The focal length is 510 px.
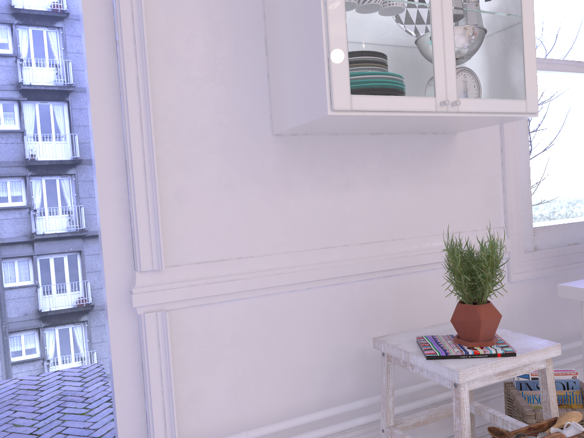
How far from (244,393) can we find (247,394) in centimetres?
1

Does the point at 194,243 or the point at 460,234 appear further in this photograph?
the point at 460,234

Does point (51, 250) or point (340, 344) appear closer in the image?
point (340, 344)

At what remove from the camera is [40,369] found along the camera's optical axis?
4432mm

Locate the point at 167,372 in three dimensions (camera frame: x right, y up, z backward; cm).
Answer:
(-38, -47, -155)

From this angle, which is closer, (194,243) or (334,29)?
(334,29)

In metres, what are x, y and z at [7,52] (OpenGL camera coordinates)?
(-2.42, 1.42, -4.30)

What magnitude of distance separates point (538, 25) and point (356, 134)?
131 cm

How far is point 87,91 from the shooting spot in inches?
62.1

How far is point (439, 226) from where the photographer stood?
6.69 ft

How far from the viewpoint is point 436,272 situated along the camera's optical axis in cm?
203

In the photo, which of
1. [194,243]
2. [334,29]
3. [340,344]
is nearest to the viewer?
[334,29]

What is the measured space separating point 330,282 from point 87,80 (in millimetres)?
1039

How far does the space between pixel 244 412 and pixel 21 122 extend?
3.73m

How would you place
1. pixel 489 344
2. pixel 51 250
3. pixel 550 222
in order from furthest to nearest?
pixel 51 250
pixel 550 222
pixel 489 344

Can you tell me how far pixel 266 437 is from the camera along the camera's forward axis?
1726mm

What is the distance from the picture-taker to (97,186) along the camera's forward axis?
60.4 inches

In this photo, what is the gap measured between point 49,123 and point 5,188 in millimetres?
673

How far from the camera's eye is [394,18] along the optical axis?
1.45 m

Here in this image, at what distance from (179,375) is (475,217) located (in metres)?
1.34

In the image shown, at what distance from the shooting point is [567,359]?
2.28m

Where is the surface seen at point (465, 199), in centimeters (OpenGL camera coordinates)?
(72, 8, -210)

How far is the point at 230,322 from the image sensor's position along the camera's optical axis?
1667 millimetres
